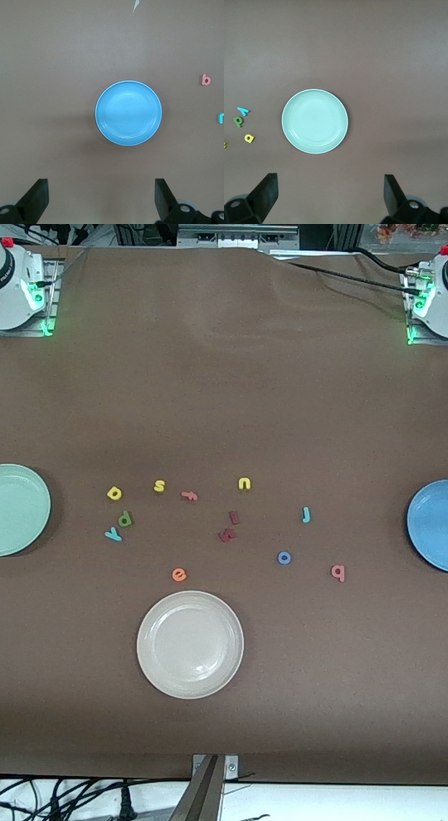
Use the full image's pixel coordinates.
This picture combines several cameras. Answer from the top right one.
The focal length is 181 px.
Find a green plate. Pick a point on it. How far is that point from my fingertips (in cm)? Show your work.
Where the fingertips would meet: pixel (332, 178), depth ≈ 16.4 cm
Green plate: pixel (314, 121), depth ≈ 56.3 cm
Forward = object depth − fingertip depth = 56.3 − 16.4 = 39.9 cm
Right of the fingertips ≈ -8.2 cm
Down from the fingertips ≈ -3.4 cm
Straight-line distance = √(forward² + right² + down²) = √(39.9² + (-8.2)² + (-3.4)²) = 40.9 cm
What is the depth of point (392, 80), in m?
0.543
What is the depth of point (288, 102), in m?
0.532
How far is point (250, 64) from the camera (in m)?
0.542
